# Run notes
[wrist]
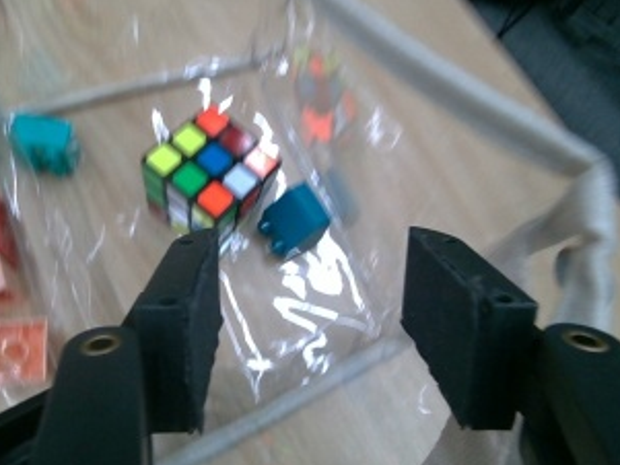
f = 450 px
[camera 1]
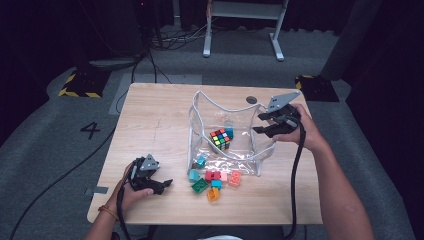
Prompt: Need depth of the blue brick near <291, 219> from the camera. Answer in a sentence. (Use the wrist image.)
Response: The camera depth at the blue brick near <291, 219> is 11.0in.

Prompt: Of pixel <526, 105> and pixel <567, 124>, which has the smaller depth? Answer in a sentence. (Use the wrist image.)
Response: Between pixel <526, 105> and pixel <567, 124>, the one more in the foreground is pixel <526, 105>.

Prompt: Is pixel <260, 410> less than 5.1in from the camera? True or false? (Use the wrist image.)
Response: False

